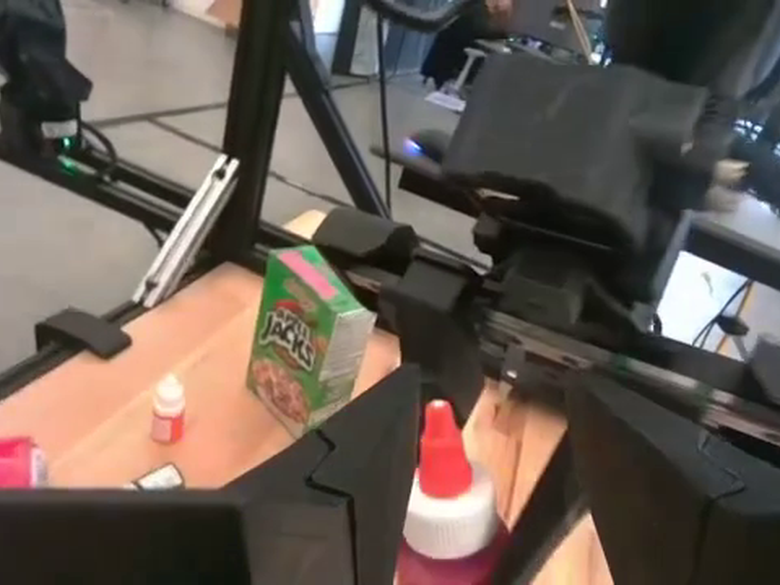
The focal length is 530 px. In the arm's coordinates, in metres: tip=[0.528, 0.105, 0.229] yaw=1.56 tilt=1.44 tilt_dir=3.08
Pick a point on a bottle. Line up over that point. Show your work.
Bottle: at (437, 498)
Where the gripper would land: (413, 561)
Error right in the picture ≈ 0.003 m
Error up in the picture ≈ 0.012 m
Picture right, in the arm's axes = (cos(yaw), sin(yaw)) = (cos(1.56), sin(1.56)) = (0.011, 1.000)
Picture up, in the arm's axes = (-sin(yaw), cos(yaw)) = (-1.000, 0.011)
Move = error right × picture right + error up × picture up = 0.003 × (0.011, 1.000) + 0.012 × (-1.000, 0.011) = (-0.012, 0.003) m
Goal = tip + move = (0.528, 0.105) + (-0.012, 0.003) = (0.516, 0.108) m
Length of the move = √((-0.012)² + 0.003²) = 0.012 m
Lined up before moving (within 0.02 m)? 0.012 < 0.02, so yes
